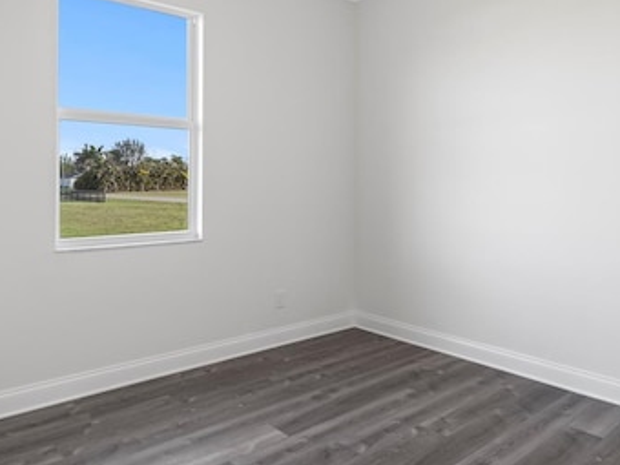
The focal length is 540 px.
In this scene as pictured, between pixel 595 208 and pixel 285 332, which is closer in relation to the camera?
pixel 595 208

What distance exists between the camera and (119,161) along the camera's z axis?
3498 millimetres

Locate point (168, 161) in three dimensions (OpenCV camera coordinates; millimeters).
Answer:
(-941, -491, 3697)

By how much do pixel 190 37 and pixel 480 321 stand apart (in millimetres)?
2801

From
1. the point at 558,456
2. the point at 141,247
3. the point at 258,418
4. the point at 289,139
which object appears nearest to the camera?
the point at 558,456

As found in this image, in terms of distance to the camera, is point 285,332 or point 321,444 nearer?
point 321,444

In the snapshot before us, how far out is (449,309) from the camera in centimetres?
393

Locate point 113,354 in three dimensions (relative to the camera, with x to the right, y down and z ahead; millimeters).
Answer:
(-1168, 721, 3448)

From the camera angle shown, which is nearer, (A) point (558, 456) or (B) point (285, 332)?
(A) point (558, 456)

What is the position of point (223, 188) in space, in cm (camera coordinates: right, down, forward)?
(-60, -32, 384)

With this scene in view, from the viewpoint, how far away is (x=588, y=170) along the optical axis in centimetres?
304

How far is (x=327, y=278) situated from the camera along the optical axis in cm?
451

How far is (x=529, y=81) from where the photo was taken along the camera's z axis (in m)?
3.29

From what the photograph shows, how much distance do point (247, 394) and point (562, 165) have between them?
2.34 m

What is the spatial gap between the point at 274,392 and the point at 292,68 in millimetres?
2364

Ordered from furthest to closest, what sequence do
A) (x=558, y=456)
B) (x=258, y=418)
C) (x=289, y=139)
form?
1. (x=289, y=139)
2. (x=258, y=418)
3. (x=558, y=456)

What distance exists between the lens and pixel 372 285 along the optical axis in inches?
179

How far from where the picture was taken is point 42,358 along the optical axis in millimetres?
3191

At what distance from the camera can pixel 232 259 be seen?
3932mm

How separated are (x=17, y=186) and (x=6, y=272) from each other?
1.50 feet

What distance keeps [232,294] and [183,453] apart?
4.70 feet

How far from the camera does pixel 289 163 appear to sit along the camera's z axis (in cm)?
418

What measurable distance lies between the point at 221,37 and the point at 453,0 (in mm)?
1680
